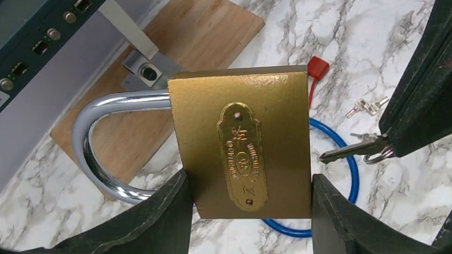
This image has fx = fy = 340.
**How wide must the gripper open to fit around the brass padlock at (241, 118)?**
Around 4.9 cm.

